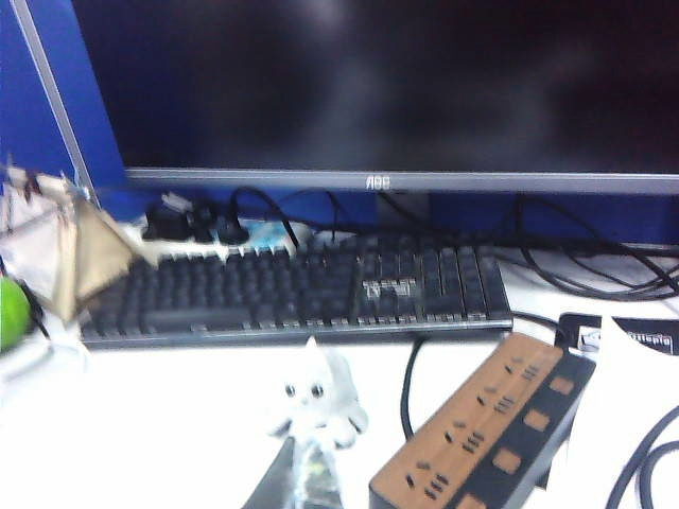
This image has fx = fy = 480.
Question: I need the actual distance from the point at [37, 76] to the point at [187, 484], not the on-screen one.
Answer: 0.646 m.

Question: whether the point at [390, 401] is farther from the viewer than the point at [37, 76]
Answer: Nope.

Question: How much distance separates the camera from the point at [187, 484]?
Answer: 0.350 m.

